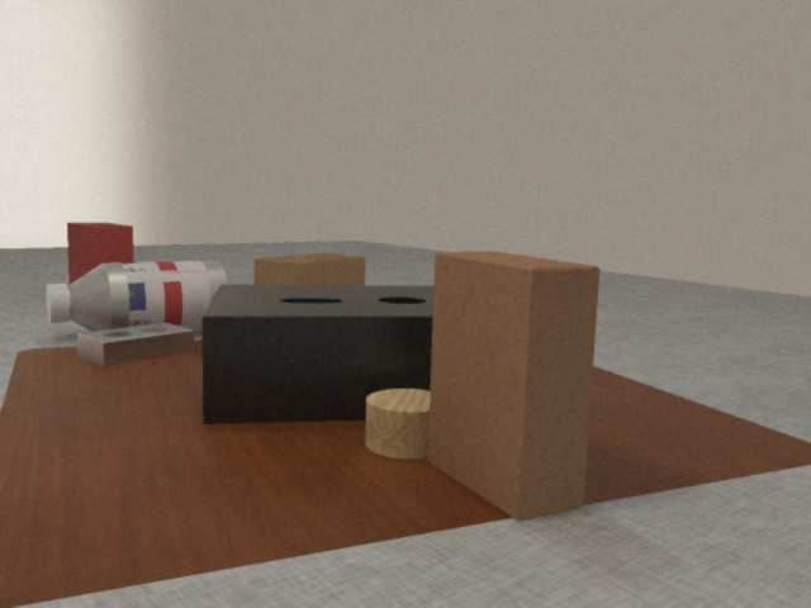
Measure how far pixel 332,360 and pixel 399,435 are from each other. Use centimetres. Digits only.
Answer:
7
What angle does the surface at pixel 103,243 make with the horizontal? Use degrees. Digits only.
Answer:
90
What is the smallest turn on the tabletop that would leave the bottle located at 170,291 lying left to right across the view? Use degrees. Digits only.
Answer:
32
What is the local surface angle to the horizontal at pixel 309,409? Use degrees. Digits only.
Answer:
90
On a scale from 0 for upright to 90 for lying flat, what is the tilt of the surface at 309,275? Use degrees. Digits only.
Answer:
0
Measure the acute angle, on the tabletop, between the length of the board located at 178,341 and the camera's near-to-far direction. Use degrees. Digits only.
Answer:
42
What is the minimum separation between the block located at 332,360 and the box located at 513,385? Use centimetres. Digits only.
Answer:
5
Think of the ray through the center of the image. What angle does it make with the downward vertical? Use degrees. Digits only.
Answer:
81
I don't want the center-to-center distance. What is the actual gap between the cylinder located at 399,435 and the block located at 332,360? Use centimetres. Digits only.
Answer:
2
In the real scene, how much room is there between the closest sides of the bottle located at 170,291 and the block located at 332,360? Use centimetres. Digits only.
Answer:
10
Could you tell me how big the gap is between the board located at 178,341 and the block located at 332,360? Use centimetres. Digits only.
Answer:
5
